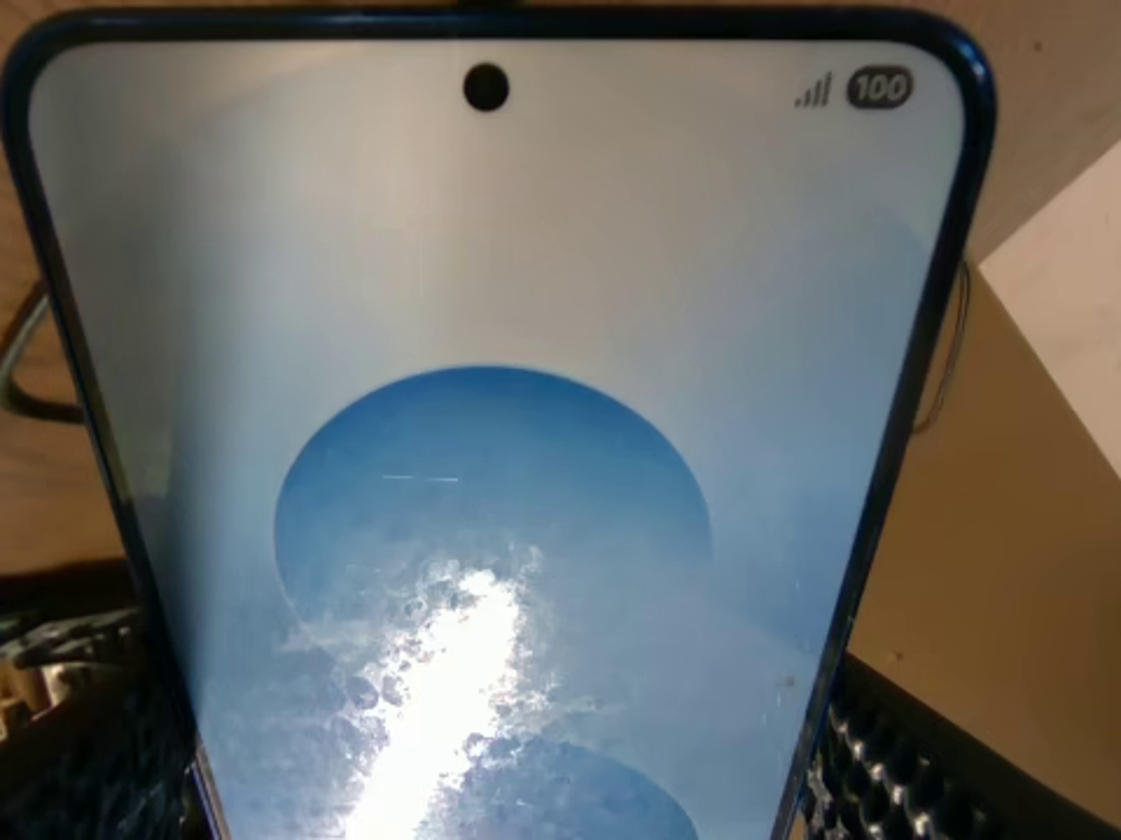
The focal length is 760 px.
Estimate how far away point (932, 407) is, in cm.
89.0
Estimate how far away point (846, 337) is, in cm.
6.7
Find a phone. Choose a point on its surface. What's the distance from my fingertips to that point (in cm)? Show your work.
Where the fingertips would meet: at (493, 689), depth: about 9.5 cm
Phone: at (503, 267), depth: about 6.6 cm
Ahead = object depth - fingertip depth = 6.6 - 9.5 = -2.9 cm
Right of the fingertips: about 0.1 cm
Down from the fingertips: about -4.7 cm
Total distance = sqrt(ahead^2 + right^2 + down^2) = sqrt((-2.9)^2 + 0.1^2 + (-4.7)^2) = 5.5 cm
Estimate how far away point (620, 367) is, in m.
0.069
